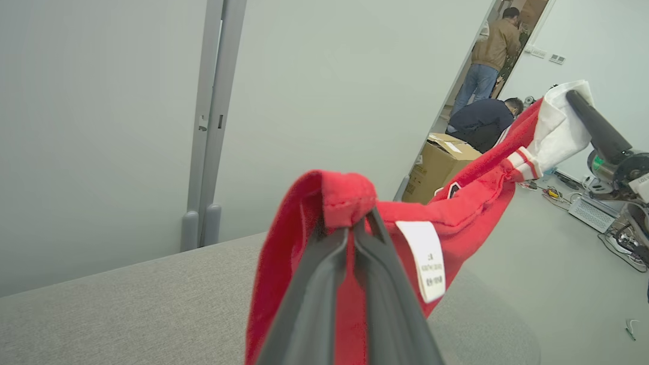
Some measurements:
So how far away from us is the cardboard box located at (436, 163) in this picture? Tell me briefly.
Roughly 1.26 m.
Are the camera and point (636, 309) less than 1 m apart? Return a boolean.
False
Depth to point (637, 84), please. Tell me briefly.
Looks like 2.26 m.
